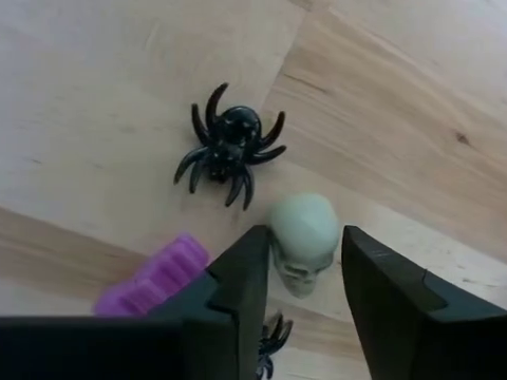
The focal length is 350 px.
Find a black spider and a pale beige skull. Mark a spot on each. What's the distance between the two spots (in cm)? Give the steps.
Black spider: at (230, 143), depth ≈ 9.8 cm
Pale beige skull: at (302, 242), depth ≈ 10.1 cm
Gap in the image plane ≈ 3.5 cm
Depth gap = 10.1 − 9.8 = 0.3 cm
Total distance = √(gap in the image plane² + depth gap²) = √(3.5² + 0.3²) = 3.5 cm
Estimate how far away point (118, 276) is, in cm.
10.2
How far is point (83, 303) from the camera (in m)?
0.101
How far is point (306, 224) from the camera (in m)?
0.102
